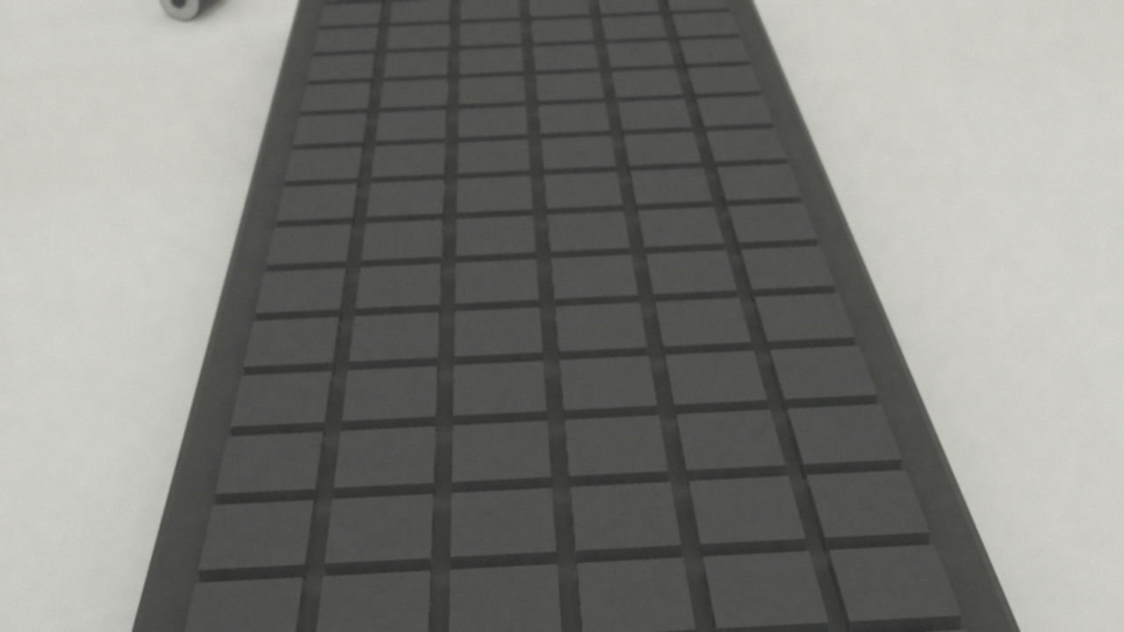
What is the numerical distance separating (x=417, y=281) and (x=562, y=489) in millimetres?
71

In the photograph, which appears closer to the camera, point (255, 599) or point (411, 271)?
point (255, 599)

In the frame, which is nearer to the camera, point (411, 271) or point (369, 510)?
point (369, 510)

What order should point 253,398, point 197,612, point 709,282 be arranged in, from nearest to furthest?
point 197,612, point 253,398, point 709,282

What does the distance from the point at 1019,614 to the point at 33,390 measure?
0.190 meters

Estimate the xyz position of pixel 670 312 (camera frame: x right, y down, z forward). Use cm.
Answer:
(2.0, -0.1, 30.9)

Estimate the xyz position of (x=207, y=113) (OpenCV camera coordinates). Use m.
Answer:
(-0.094, -0.054, 0.437)

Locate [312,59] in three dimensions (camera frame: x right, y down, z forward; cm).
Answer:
(-6.4, -6.6, 42.3)

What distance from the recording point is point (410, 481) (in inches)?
10.45

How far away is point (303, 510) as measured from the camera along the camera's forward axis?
260mm

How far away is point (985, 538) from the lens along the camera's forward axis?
10.85 inches

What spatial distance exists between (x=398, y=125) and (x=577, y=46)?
2.50 inches

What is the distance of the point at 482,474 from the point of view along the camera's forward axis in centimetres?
26.7

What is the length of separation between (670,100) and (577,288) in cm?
9.2

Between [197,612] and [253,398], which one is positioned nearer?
[197,612]

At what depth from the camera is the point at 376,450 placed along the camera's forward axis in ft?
0.896

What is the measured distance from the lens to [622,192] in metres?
0.359

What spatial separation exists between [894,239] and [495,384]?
0.390 feet

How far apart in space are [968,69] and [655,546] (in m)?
0.243

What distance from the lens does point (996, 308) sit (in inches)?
13.37

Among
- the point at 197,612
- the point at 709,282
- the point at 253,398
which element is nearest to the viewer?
the point at 197,612

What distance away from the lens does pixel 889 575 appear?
242 mm

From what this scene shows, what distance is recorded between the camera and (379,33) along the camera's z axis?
1.461 ft
